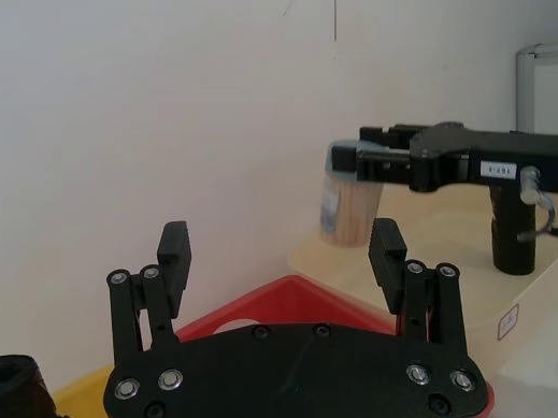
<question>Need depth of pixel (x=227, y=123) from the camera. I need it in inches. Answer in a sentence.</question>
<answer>The range from the camera to pixel (x=227, y=123) is 17.0in.</answer>
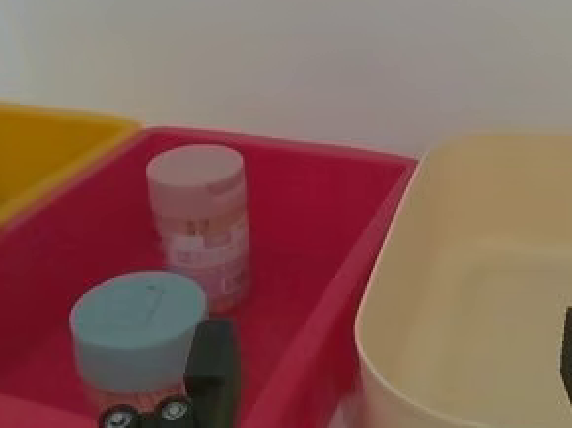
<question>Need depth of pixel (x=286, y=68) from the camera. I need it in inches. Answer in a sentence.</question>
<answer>The range from the camera to pixel (x=286, y=68) is 20.9in.</answer>
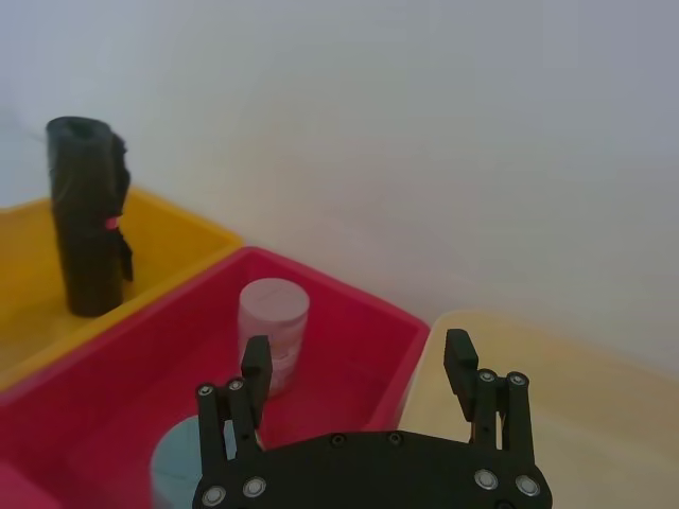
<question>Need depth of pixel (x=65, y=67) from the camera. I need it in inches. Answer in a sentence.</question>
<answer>The range from the camera to pixel (x=65, y=67) is 21.5in.</answer>
